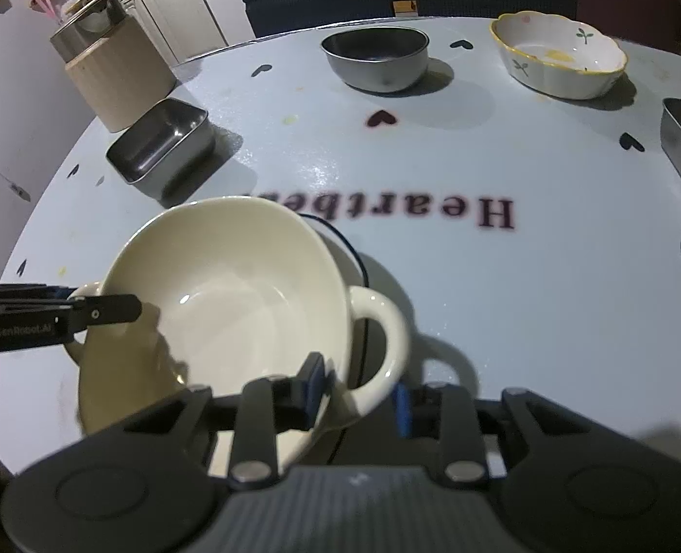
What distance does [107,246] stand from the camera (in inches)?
13.12

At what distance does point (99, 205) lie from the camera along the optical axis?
38.0 centimetres

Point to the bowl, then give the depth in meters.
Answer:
[222, 300], 0.218 meters

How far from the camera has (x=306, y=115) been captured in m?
0.340

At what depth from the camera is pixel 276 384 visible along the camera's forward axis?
0.097m

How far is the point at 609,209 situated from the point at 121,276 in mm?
344

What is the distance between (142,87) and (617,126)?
61.4 cm

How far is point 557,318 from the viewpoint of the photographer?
0.189 metres

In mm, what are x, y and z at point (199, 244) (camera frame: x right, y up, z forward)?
(-89, 20, 216)

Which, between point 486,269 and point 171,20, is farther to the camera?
point 171,20

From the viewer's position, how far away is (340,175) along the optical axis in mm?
285

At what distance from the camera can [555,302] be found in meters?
0.194

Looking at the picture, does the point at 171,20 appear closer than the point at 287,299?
No

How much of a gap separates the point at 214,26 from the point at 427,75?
89.04 inches

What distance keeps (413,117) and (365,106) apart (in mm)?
54

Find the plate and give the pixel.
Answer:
[346,256]

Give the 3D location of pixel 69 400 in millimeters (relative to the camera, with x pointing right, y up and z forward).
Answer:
(-255, -113, 253)

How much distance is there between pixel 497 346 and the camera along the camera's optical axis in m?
0.192

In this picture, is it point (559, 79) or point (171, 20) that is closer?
point (559, 79)
